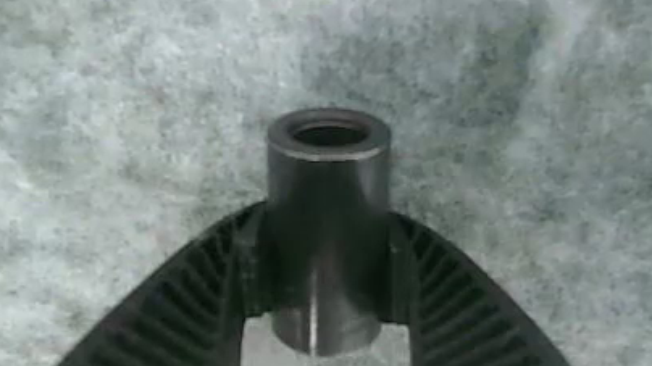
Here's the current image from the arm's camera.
Operator: Find the true width of the black sleeve. Answer in m.
Robot: 0.020 meters wide.
Operator: What would the black sleeve measure tip to tip in m?
Robot: It's 0.040 meters long.
